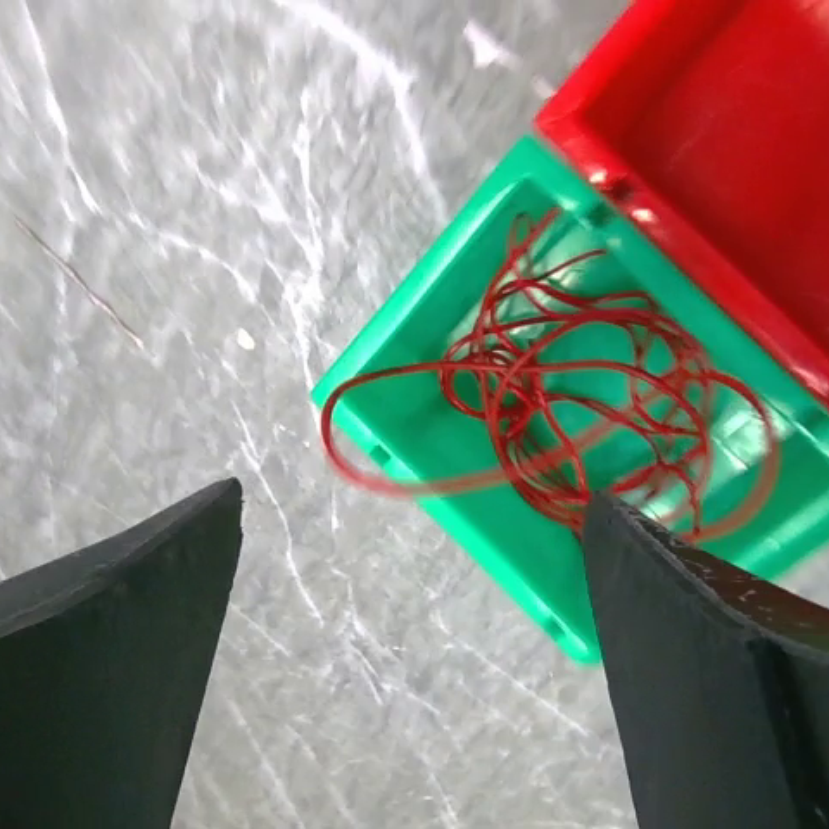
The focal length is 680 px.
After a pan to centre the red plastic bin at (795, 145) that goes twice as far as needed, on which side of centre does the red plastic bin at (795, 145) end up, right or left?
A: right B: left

B

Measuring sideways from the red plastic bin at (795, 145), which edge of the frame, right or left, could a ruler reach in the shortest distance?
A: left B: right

B

